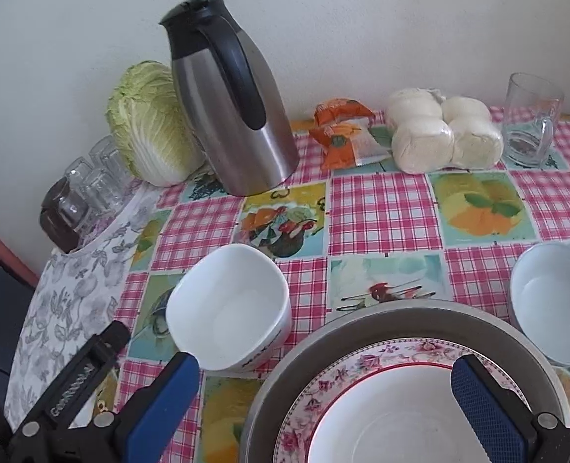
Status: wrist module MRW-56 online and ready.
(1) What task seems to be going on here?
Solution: Handling or stacking dishes
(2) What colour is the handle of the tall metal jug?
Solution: The handle of the jug is black.
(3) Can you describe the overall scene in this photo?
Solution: A gripper reaches over a table covered with a checked and fruit-patterned cloth. In front of it are bowls, a flowery plate and a wide metal pan. A steel jug, a leafy cabbage, glassware and some packages stand towards the back.
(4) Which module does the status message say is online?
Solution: Wrist module MRW-56
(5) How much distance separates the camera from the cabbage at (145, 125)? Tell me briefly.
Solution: About 38.3 centimeters from the camera.
